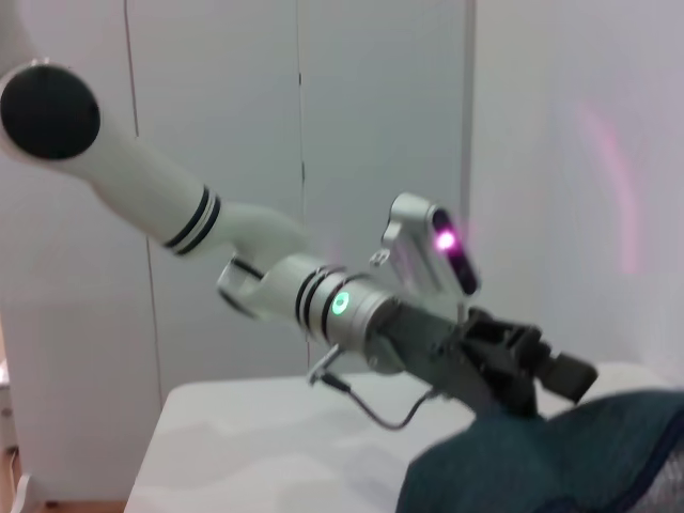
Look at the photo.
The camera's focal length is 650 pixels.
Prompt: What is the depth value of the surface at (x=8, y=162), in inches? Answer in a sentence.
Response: The distance from the camera to the surface at (x=8, y=162) is 58.5in.

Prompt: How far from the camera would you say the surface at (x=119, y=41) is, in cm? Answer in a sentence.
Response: The surface at (x=119, y=41) appears at a camera distance of 141.7cm.

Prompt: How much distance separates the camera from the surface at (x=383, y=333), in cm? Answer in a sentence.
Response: The surface at (x=383, y=333) has a depth from the camera of 47.8cm.

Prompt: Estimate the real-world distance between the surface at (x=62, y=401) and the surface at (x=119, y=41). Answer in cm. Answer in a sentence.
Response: Measured point to point, the surface at (x=62, y=401) and the surface at (x=119, y=41) are 90.3cm apart.

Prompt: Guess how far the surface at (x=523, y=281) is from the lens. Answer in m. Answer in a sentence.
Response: Looking through the camera, the surface at (x=523, y=281) is about 1.160m away.

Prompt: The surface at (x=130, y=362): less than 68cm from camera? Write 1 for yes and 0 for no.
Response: 0

